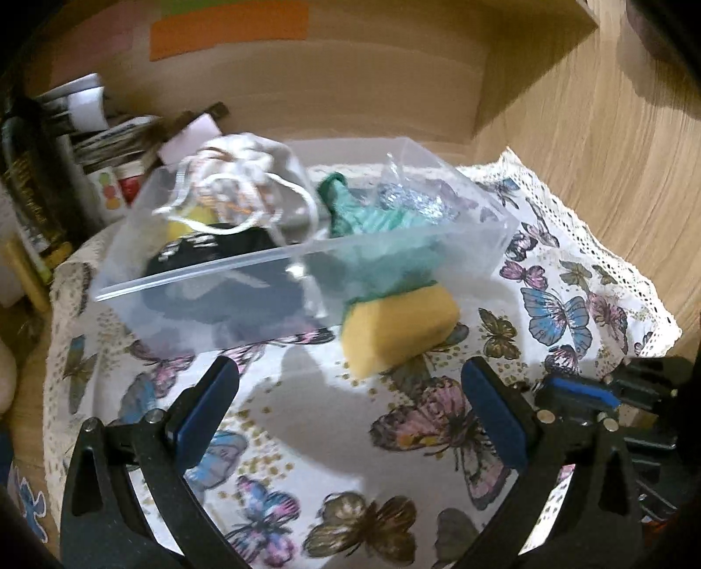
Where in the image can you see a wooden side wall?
(613,174)

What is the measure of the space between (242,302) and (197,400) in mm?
62

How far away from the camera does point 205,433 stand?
70mm

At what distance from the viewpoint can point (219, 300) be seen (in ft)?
0.40

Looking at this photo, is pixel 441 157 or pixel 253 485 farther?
pixel 441 157

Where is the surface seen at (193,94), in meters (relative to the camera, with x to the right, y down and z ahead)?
(-0.201, -0.241, 0.236)

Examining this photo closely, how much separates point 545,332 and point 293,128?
1.254ft

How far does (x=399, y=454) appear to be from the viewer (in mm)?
119

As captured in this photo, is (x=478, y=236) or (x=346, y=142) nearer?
(x=478, y=236)

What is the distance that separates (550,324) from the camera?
0.570 ft

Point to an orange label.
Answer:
(228, 26)

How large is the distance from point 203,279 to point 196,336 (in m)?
0.05

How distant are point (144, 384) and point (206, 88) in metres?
0.34

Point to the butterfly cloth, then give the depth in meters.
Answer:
(306,416), 0.131 meters

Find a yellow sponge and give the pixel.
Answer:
(394, 328)

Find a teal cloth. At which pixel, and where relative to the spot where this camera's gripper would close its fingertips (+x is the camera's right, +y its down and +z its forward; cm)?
[372, 219], offset (1.5, -7.8, 4.8)

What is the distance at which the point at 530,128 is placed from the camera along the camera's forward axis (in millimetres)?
297

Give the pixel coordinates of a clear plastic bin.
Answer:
(407, 249)

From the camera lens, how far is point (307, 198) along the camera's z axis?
0.16 m

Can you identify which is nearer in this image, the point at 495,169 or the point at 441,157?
the point at 495,169

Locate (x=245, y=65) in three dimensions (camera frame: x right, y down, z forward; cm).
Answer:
(-13.4, -27.6, 23.7)

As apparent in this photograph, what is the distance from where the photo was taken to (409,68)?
30.4cm

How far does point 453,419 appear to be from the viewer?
13.4 centimetres
